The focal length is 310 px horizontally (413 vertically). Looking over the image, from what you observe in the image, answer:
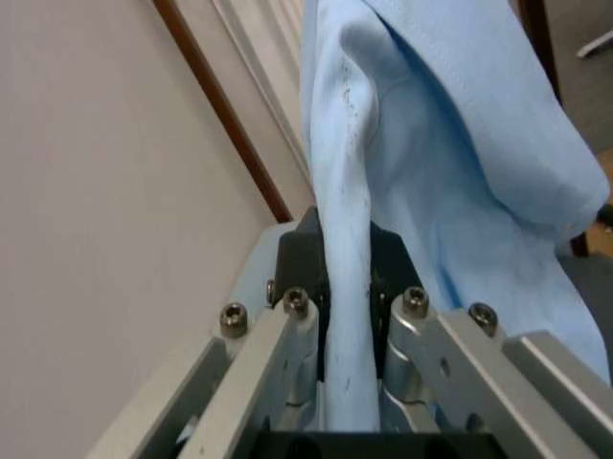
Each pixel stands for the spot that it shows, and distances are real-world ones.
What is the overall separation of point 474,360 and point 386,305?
0.034 m

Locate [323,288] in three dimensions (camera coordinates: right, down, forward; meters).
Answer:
(0.007, 0.015, 0.106)

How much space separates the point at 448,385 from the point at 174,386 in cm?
6.8

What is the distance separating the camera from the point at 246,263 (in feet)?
2.532

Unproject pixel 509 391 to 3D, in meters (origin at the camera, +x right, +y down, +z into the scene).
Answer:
(0.043, 0.025, 0.063)

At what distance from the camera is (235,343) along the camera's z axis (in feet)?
0.298

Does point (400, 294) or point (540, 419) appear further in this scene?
point (400, 294)

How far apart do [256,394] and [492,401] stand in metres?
0.050

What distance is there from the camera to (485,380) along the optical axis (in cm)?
6.7

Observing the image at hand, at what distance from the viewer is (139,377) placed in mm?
490

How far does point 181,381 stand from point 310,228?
7.1 cm

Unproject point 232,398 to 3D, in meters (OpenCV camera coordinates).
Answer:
(-0.015, 0.026, 0.065)

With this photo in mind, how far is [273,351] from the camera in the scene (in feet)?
0.251

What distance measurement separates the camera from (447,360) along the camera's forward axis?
0.262ft

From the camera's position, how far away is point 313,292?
4.08 inches

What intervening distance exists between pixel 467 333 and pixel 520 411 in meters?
0.019

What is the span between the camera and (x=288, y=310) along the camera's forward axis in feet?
0.307

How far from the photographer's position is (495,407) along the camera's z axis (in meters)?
0.064
